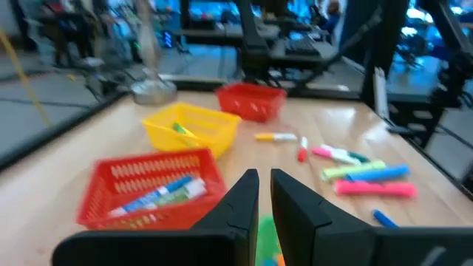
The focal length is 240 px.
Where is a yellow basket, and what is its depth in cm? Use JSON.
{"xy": [211, 124], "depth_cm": 49.2}
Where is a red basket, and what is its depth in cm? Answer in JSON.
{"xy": [252, 100], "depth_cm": 57.4}
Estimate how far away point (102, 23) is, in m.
3.463
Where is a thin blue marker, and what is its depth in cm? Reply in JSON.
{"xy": [381, 218], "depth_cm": 31.1}
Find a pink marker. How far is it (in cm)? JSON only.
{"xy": [403, 188], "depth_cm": 35.7}
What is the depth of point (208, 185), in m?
0.343
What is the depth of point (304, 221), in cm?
6.4
